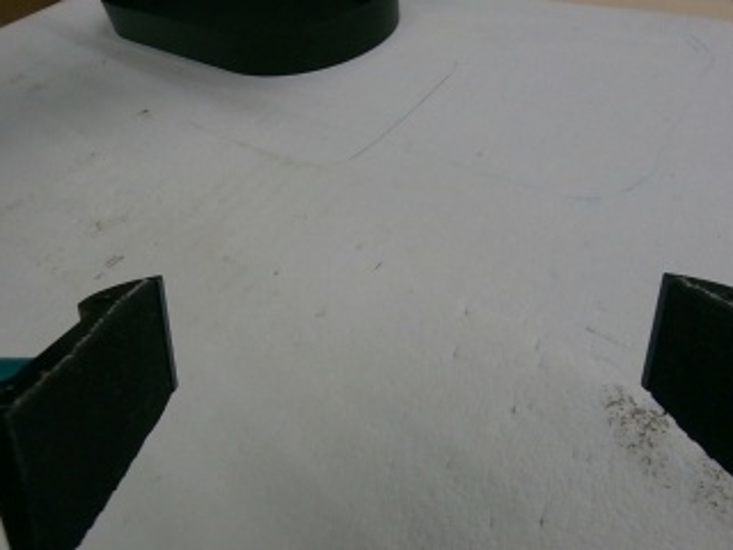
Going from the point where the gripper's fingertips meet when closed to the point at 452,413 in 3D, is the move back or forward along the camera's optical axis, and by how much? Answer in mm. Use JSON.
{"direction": "forward", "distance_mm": 47}

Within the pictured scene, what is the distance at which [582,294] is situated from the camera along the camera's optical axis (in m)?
0.185

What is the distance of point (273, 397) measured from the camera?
0.172m

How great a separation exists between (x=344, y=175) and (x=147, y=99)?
0.181 m

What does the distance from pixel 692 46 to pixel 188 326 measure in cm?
32.0

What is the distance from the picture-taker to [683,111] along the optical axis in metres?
0.254

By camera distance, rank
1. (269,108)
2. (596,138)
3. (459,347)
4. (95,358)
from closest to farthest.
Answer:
(95,358), (459,347), (596,138), (269,108)

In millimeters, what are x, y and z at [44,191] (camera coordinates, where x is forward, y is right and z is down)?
(280, -185, -48)

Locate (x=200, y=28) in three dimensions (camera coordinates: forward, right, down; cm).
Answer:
(34.4, -11.6, -17.2)

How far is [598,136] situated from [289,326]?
17.9 cm

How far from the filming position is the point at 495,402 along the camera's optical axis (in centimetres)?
16.0

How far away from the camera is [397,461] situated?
0.151 m

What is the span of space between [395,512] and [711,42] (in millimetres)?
322

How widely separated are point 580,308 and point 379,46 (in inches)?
9.82

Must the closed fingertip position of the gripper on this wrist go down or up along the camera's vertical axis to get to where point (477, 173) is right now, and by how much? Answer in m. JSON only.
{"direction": "up", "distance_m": 0.055}

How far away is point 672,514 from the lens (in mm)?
132

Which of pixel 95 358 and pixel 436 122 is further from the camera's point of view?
pixel 436 122

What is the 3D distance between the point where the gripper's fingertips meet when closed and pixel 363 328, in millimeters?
76

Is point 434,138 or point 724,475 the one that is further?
point 434,138

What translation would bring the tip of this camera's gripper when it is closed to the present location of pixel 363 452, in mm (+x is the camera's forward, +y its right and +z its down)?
(42, -7, 49)

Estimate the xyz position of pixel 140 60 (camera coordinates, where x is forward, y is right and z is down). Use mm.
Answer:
(391, -180, -171)

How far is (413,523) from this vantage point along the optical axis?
13.9cm

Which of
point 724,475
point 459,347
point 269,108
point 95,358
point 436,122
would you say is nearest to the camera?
point 95,358

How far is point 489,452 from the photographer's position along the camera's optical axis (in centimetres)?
15.0

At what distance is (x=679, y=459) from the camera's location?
14.1 cm

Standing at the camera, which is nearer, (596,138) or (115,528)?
(115,528)

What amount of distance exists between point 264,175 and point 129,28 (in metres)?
0.259
